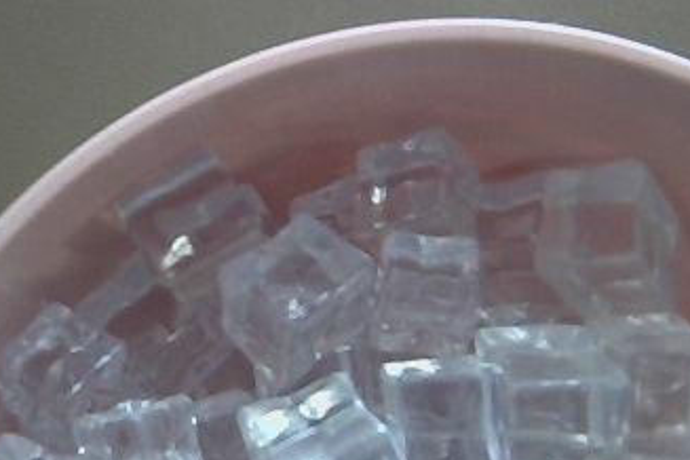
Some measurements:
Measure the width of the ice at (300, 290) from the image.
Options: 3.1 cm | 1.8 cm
3.1 cm
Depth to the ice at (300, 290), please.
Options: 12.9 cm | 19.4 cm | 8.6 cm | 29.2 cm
19.4 cm
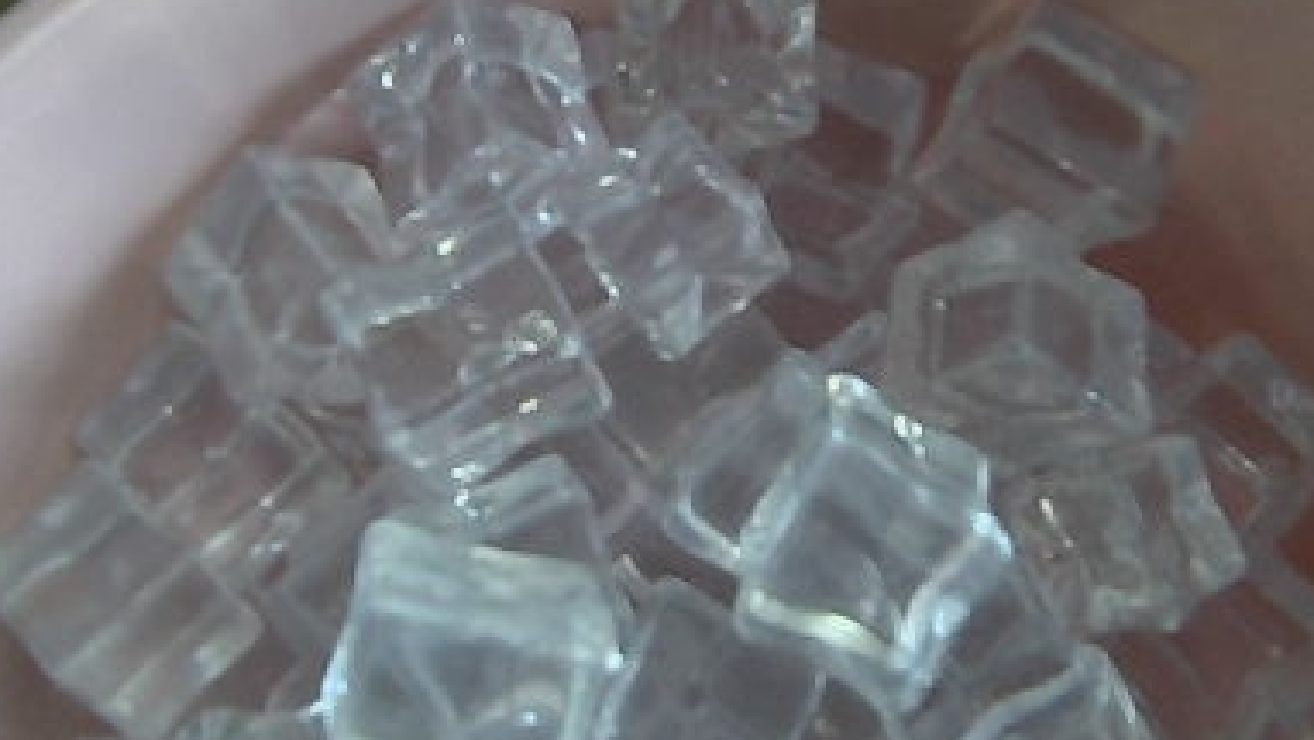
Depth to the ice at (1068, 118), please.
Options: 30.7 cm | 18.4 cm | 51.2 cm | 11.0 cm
18.4 cm
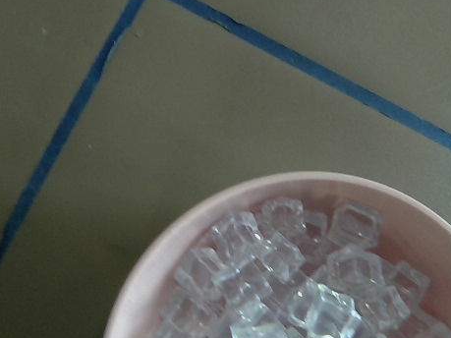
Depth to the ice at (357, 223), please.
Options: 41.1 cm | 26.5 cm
26.5 cm
